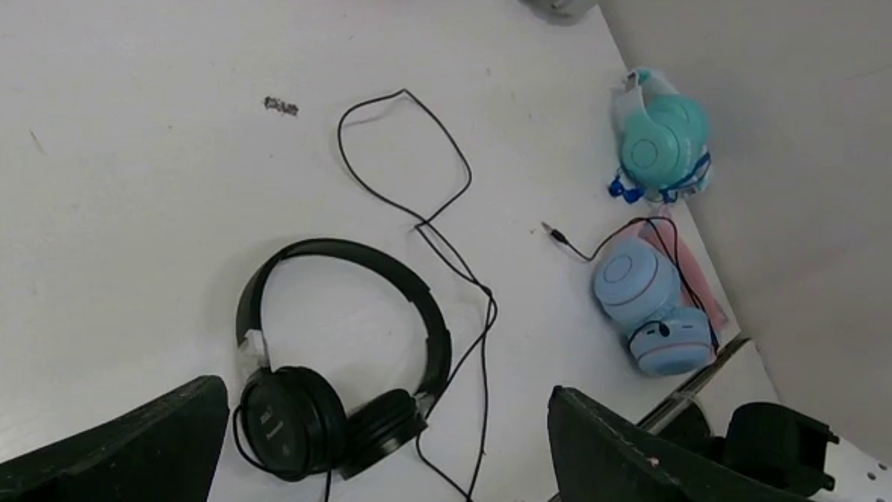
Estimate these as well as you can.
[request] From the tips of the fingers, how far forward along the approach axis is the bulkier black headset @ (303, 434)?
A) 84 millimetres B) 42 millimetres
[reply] A) 84 millimetres
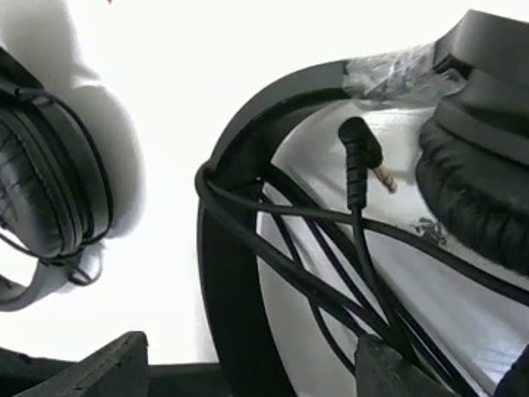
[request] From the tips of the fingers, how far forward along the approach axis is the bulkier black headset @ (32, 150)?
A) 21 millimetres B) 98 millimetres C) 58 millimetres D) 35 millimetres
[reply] B) 98 millimetres
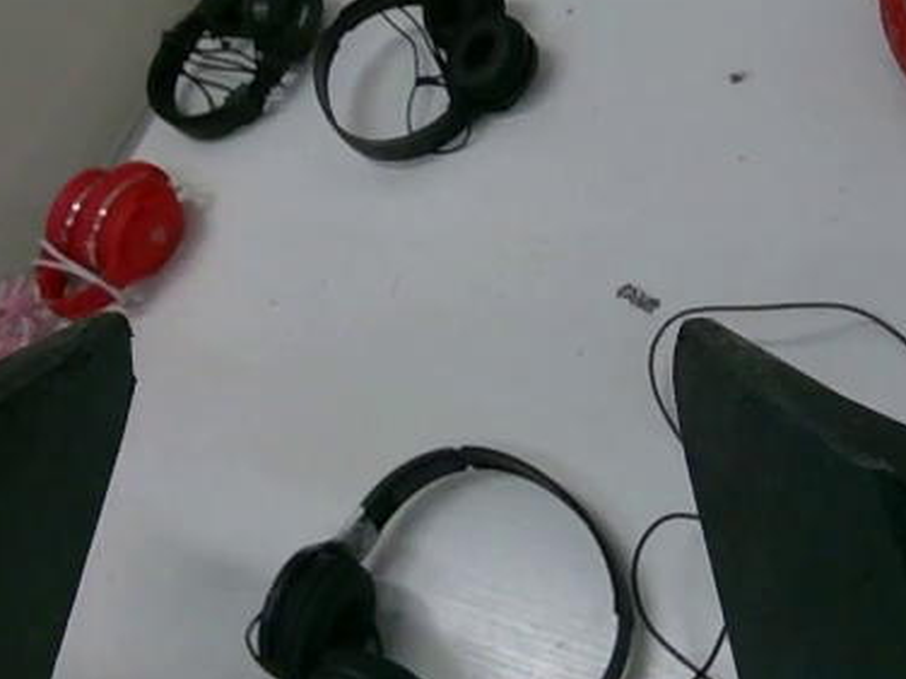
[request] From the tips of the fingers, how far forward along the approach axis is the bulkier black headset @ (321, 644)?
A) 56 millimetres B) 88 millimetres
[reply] A) 56 millimetres
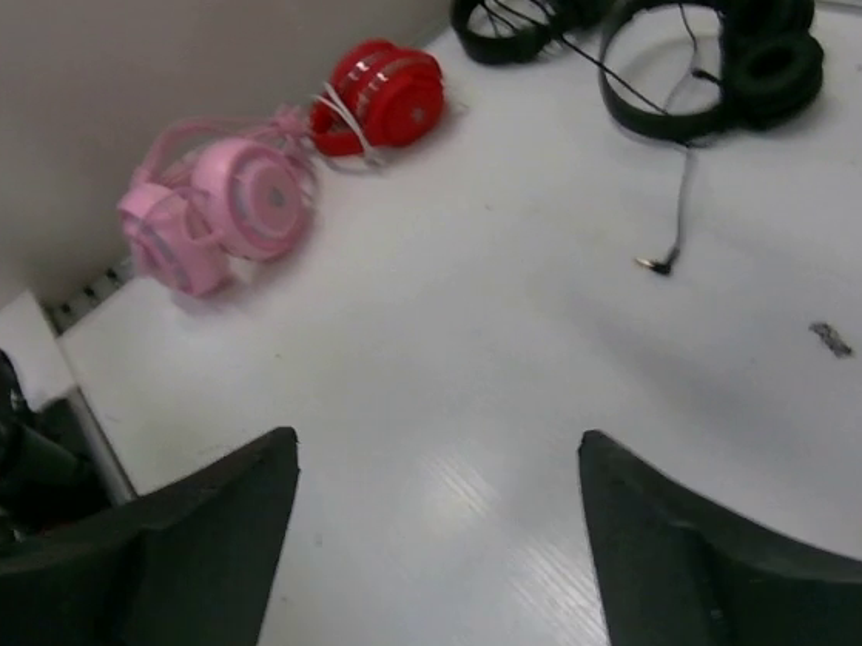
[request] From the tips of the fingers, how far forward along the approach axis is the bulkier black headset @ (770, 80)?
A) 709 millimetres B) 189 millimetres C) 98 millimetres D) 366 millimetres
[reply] D) 366 millimetres
